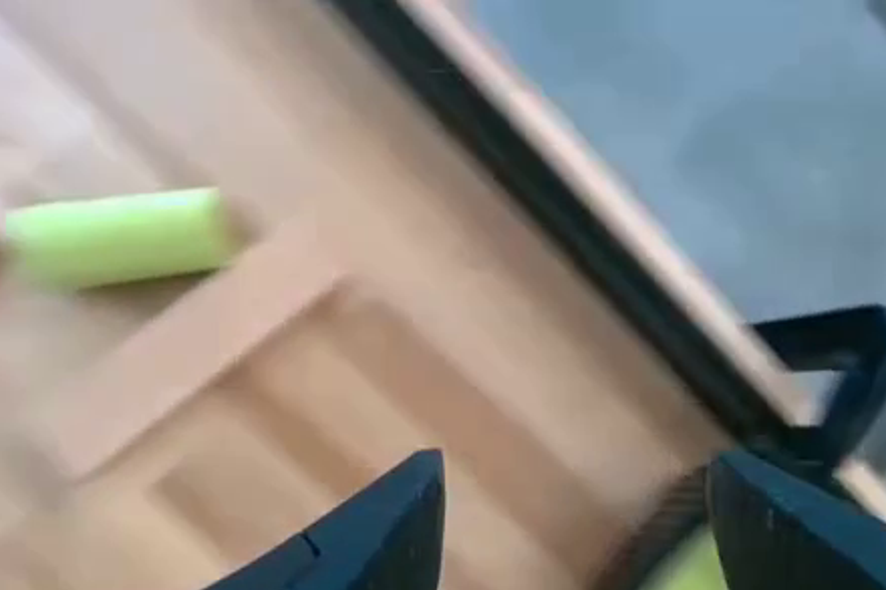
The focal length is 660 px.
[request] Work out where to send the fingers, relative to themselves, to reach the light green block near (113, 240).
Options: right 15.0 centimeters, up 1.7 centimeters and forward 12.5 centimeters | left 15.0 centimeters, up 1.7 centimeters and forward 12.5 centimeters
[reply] left 15.0 centimeters, up 1.7 centimeters and forward 12.5 centimeters
